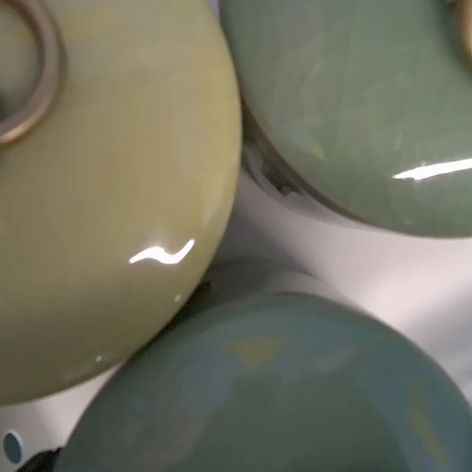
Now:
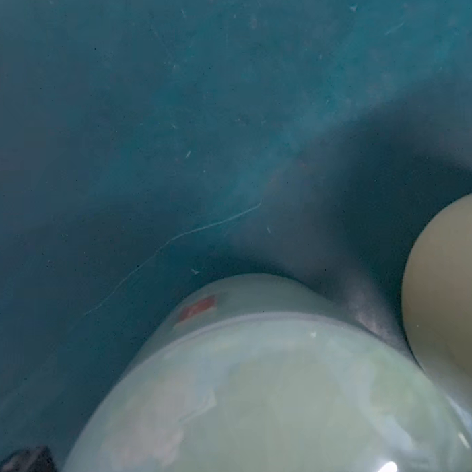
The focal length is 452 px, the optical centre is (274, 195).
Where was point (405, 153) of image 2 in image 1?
out of view
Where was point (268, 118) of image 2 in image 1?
out of view
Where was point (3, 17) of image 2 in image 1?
out of view
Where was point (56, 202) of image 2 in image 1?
out of view
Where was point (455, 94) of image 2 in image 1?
out of view
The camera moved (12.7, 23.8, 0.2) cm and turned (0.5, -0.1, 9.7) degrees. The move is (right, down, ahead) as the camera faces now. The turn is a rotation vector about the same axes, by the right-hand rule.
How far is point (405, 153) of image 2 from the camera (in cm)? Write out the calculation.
Same point in image 1: out of view, so can't triangulate
Estimated depth: about 16.8 cm
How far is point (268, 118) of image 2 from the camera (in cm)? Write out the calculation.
Same point in image 1: out of view, so can't triangulate
Estimated depth: about 16.3 cm
